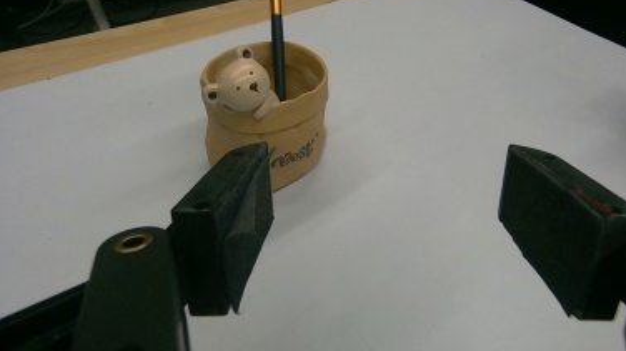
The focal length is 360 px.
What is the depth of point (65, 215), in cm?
22.6
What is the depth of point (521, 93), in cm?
37.8
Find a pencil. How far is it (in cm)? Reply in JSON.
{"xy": [277, 24], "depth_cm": 23.9}
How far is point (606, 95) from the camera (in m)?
0.394
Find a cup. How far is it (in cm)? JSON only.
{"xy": [273, 127], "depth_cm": 21.2}
